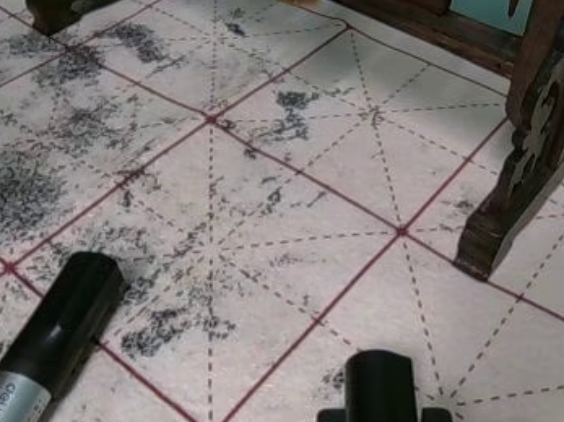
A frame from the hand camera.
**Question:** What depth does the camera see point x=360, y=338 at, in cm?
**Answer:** 21 centimeters

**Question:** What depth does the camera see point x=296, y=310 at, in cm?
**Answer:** 22 centimeters

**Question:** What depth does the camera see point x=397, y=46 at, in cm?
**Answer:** 32 centimeters

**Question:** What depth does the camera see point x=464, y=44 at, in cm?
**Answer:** 22 centimeters

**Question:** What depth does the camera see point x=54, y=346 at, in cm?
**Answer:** 20 centimeters

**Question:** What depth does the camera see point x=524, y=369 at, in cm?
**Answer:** 19 centimeters

